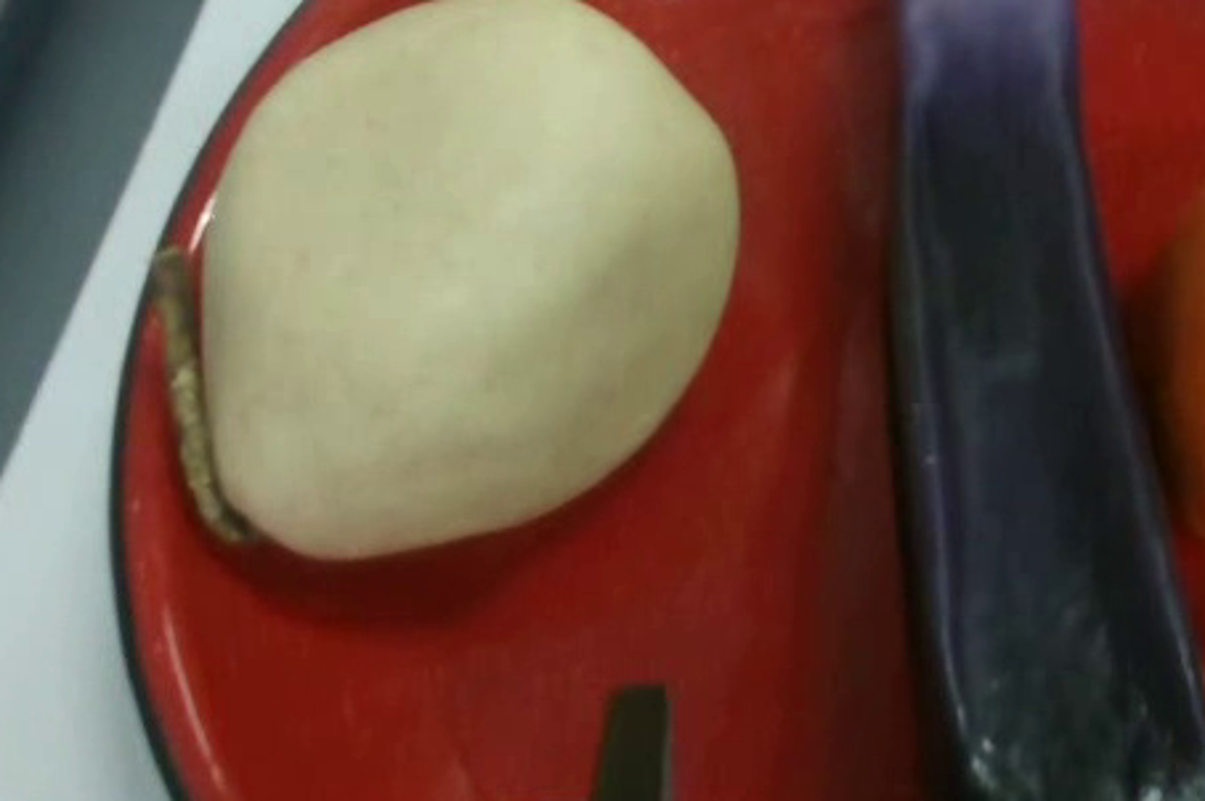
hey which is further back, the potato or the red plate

The red plate.

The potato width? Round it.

0.09 meters.

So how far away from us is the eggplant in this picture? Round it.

0.21 meters.

